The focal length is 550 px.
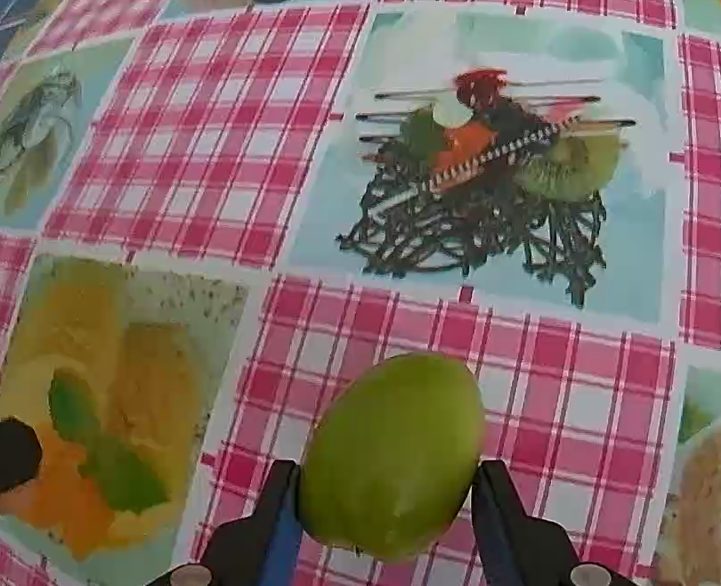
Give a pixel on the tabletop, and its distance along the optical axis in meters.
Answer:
[564, 99], 0.168 meters

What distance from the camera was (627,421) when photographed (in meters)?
0.127

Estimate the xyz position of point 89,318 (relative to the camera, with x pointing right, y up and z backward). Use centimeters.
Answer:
(-10.2, -0.8, -18.8)

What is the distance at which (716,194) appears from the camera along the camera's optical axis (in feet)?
0.466

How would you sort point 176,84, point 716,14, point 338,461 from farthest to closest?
1. point 176,84
2. point 716,14
3. point 338,461

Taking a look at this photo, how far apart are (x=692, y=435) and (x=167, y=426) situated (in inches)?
6.09

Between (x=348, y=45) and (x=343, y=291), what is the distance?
10.5 centimetres

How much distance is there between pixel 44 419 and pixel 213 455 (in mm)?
80

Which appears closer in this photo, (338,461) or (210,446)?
(338,461)

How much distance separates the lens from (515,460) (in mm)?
132

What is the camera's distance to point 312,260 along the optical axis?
17.0 cm

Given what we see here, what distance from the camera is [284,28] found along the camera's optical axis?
217 millimetres

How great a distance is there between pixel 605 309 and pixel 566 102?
7.4cm

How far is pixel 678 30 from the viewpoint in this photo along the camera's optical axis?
0.166 metres

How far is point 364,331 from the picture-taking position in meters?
0.157

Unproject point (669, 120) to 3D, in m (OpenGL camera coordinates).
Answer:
(0.102, 0.059, -0.155)

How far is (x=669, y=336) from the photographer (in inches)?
5.19

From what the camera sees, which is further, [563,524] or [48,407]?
[48,407]
